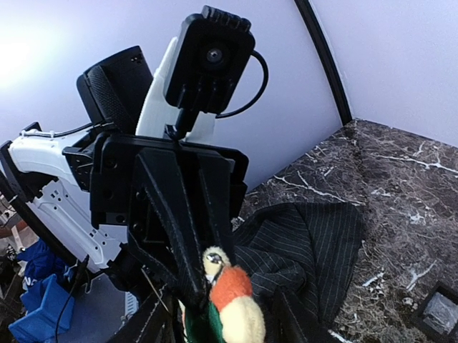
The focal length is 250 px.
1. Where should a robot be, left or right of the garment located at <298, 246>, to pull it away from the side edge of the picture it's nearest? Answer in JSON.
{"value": "left"}
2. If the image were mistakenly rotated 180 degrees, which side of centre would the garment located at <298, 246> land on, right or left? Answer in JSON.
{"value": "left"}
